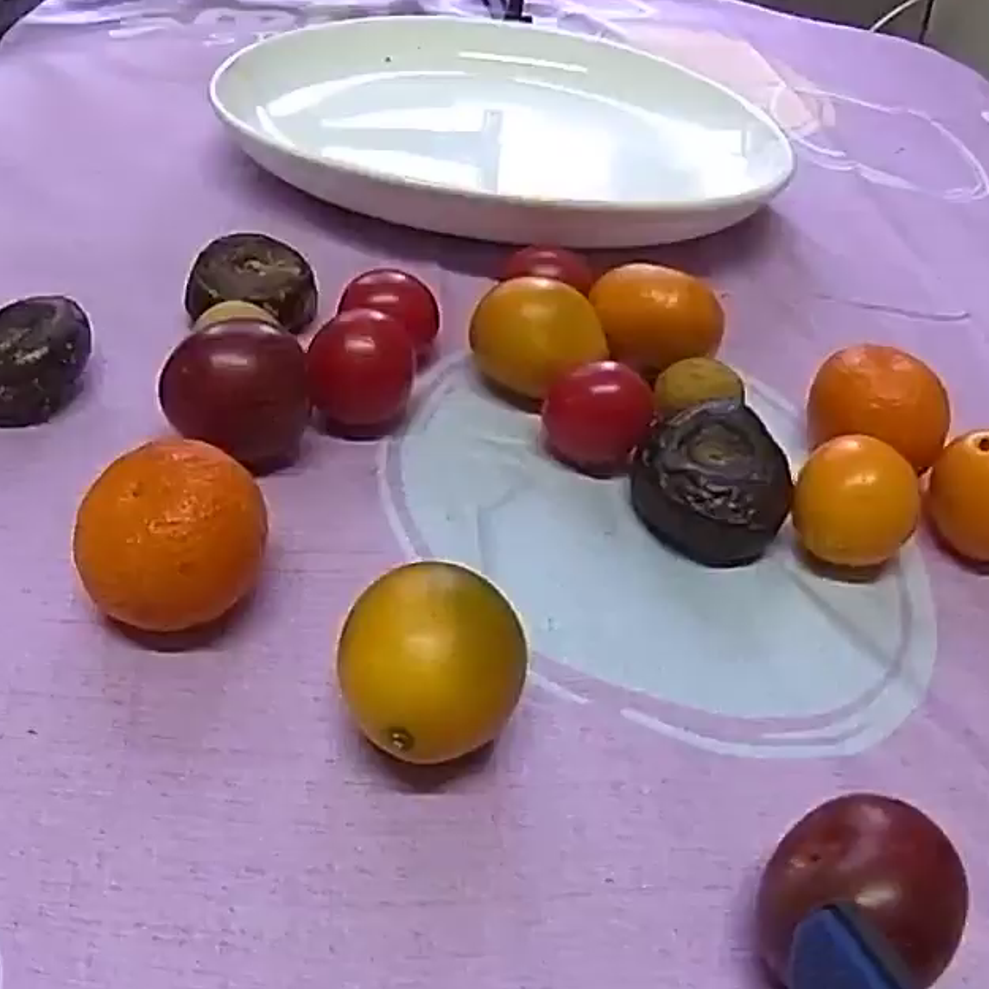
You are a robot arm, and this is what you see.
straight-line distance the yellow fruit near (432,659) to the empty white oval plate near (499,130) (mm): 334
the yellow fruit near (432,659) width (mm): 37
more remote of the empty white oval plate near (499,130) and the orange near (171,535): empty white oval plate
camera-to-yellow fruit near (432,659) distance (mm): 181
